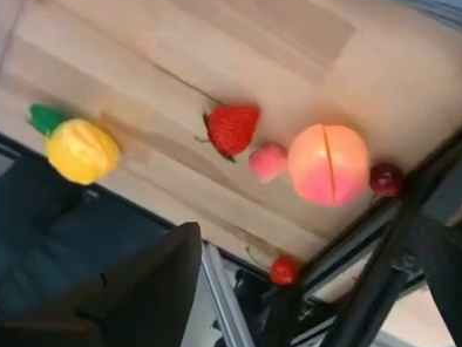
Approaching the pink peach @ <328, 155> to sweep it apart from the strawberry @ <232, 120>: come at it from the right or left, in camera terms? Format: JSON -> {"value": "left"}
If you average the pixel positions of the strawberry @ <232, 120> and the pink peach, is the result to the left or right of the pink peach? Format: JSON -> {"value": "left"}
